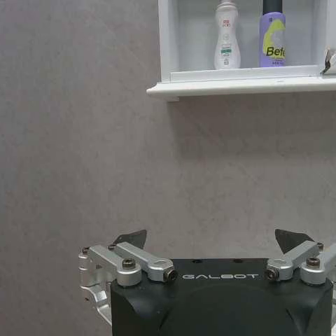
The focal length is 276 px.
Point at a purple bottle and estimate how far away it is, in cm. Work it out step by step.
Pixel: (274, 35)
Endpoints: (260, 33), (283, 33)
Apparent size = 283 - 260 = 23 px
Actual size ~ 4.1 cm
Distance from the camera = focal length * actual size / apparent size = 276 * 4.1 / 23 = 49.2 cm
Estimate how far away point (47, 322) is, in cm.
75.0
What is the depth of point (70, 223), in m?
0.686
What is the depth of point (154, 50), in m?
0.589
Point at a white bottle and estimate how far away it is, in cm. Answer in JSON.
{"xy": [228, 36], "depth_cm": 50.3}
